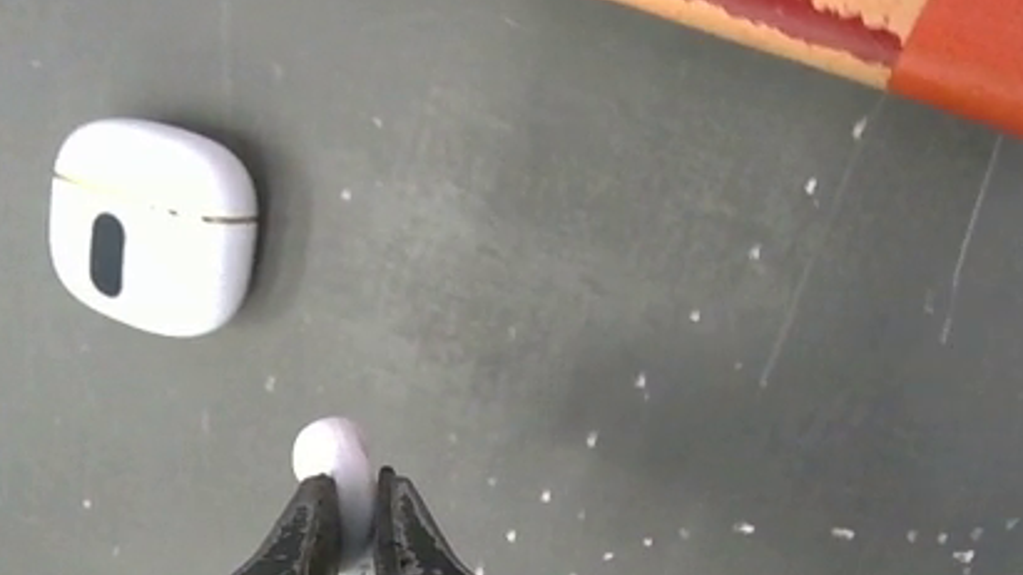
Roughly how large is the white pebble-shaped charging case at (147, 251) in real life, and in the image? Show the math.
True span ≈ 4.4 cm
Opposite edges: (137, 326), (166, 124)
Apparent span = √((166 − 137)² + (326 − 124)²) = 204 px
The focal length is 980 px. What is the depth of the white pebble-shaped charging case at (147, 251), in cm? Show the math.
Distance = focal length × true span / apparent span = 980 × 4.4 / 204 = 21.1 cm
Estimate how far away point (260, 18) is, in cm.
21.0
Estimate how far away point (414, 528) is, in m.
0.118
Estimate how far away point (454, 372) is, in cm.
19.7
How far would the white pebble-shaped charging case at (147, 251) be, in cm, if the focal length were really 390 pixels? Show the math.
Distance = focal length × true span / apparent span = 390 × 4.4 / 204 = 8.4 cm
